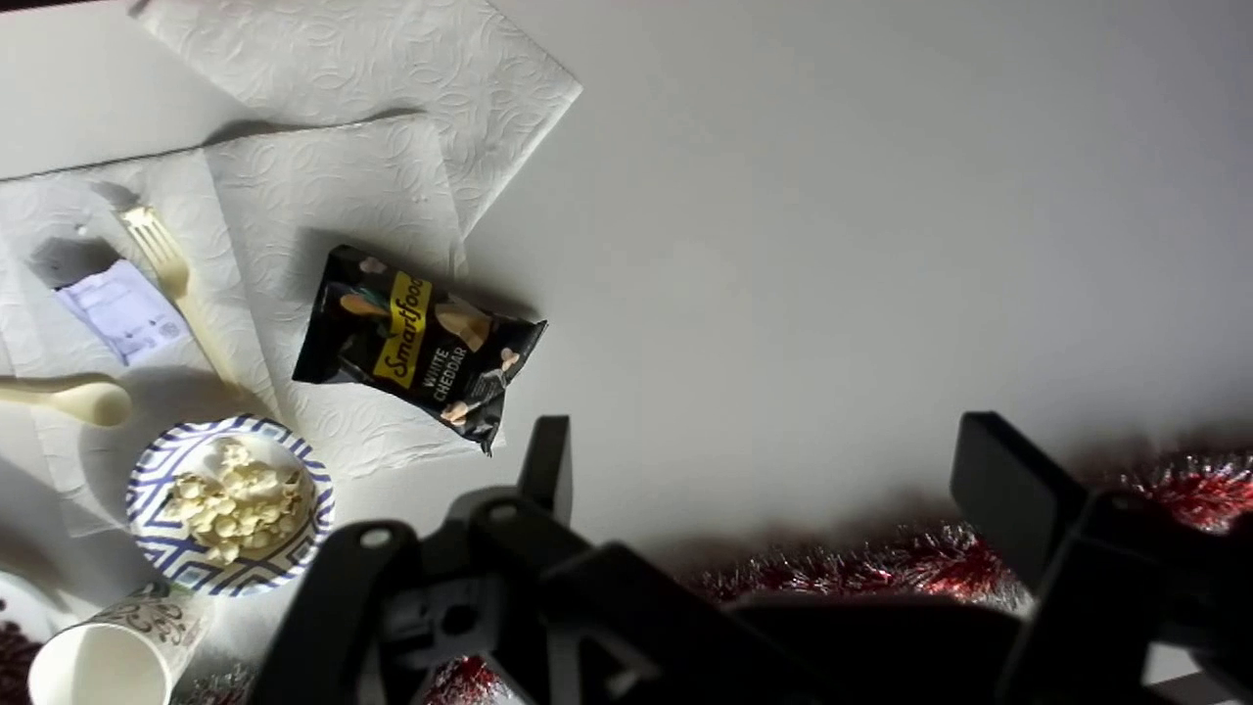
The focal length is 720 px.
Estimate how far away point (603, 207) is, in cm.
60.1
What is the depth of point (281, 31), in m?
0.548
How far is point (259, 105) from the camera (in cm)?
55.4
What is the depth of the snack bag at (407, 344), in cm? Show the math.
Actual size ≈ 15.9 cm
Endpoints: (312, 308), (510, 383)
Size in pixels = √((510 − 312)² + (383 − 308)²) = 212 px
Distance = focal length × actual size ÷ size in pixels = 720 × 15.9 ÷ 212 = 54.0 cm
